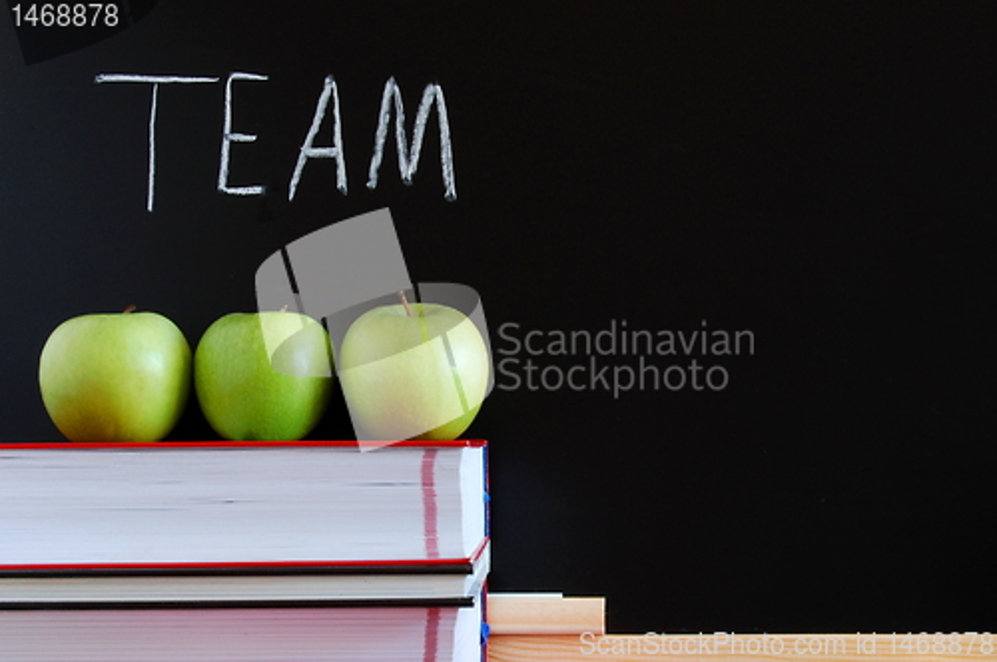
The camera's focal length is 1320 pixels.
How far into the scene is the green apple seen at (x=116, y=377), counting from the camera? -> around 26.4 inches
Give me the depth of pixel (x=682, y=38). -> around 30.1 inches
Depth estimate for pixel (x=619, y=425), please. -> around 30.0 inches
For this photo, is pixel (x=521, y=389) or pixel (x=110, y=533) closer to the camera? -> pixel (x=110, y=533)
